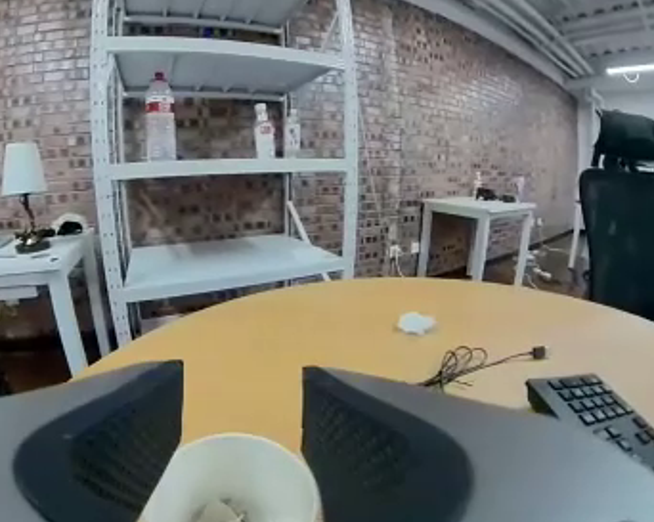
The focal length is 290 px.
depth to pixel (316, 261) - 1.2 m.
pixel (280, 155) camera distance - 1.6 m.
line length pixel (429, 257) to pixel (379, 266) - 0.5 m.
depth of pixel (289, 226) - 1.7 m.
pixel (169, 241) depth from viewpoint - 1.4 m.
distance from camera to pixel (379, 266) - 2.2 m.
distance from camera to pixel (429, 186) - 2.2 m.
